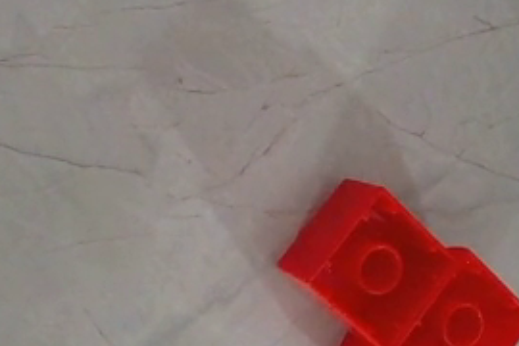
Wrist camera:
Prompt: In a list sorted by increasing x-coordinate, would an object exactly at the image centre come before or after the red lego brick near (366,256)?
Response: Before

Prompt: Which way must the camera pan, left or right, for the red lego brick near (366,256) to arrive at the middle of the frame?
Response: Right

